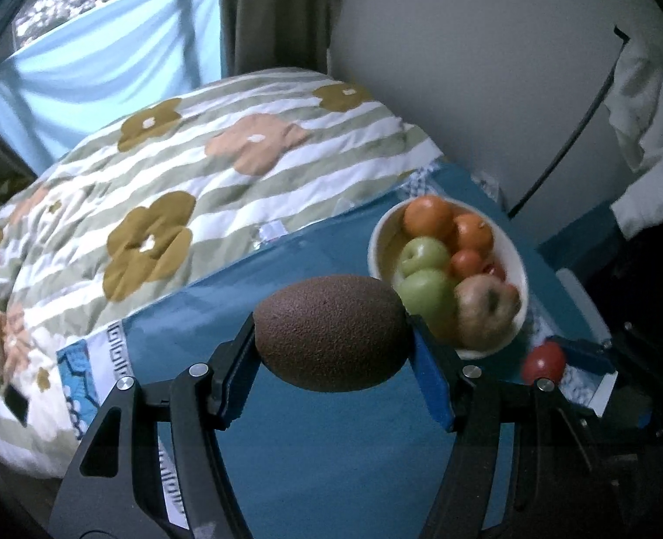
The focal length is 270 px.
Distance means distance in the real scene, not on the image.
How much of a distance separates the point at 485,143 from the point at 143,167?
42.32 inches

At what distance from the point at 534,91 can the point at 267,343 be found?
88.3cm

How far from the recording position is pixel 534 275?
0.981 ft

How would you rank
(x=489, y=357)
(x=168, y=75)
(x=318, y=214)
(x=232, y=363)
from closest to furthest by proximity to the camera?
(x=232, y=363), (x=489, y=357), (x=318, y=214), (x=168, y=75)

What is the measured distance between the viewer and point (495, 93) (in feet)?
1.906

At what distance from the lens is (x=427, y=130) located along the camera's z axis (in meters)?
0.894

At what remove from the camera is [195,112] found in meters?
0.714

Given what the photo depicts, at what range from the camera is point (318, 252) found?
0.969 ft

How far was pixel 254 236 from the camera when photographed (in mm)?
517

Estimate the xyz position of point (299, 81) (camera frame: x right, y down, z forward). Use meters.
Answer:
(-0.133, -0.742, 0.872)

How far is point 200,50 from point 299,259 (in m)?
1.325

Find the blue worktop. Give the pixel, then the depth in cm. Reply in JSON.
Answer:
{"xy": [320, 454], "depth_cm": 19.5}

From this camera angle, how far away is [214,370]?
0.077 meters

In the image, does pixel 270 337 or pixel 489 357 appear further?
pixel 489 357

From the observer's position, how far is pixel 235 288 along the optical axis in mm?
266

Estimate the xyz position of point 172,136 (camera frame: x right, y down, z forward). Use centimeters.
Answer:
(-50.8, -40.8, 66.0)

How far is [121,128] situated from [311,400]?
1.076 m

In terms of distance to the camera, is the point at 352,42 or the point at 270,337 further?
the point at 352,42
